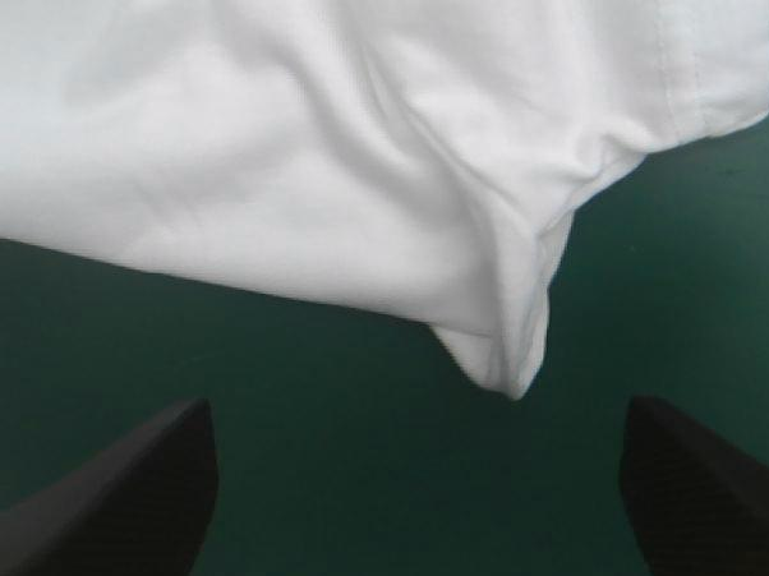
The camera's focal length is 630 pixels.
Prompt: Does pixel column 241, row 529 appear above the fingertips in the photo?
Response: No.

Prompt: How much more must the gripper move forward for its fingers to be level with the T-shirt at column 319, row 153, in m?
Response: Approximately 0.066 metres.

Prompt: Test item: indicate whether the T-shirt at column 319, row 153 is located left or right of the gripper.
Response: Pretty sure it's left.

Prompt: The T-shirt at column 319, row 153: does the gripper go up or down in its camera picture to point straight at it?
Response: Up in the wrist-cam view.

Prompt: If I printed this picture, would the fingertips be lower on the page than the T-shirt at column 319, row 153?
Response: Yes.

